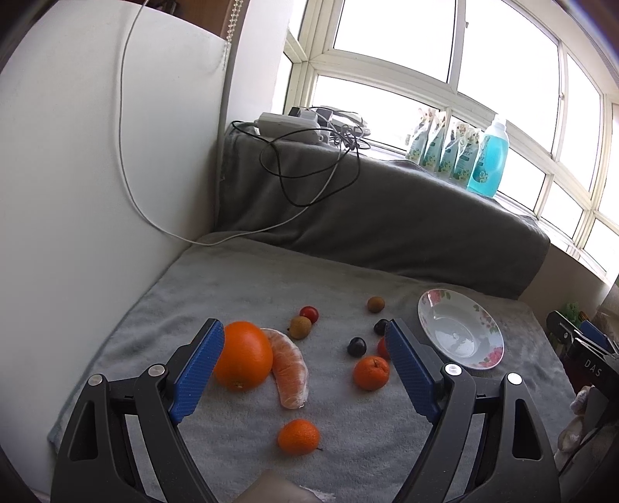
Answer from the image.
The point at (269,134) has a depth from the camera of 43.1 cm.
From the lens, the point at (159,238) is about 31.2 cm away.
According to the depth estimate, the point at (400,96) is 90.7 cm from the camera.
